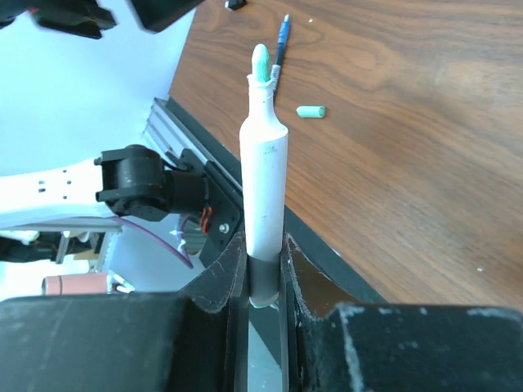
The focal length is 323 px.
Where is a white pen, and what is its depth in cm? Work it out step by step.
Position in the image: (266, 172)
Opposite edges: (241, 176), (286, 176)
Span in pixels = 286 − 241 = 45 px
Actual span ≈ 1.3 cm
Distance = focal length × actual span ÷ span in pixels = 323 × 1.3 ÷ 45 = 9.3 cm
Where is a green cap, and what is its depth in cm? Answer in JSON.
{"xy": [311, 111], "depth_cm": 34.9}
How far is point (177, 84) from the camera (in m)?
0.615
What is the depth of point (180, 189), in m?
0.439
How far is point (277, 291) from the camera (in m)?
0.128
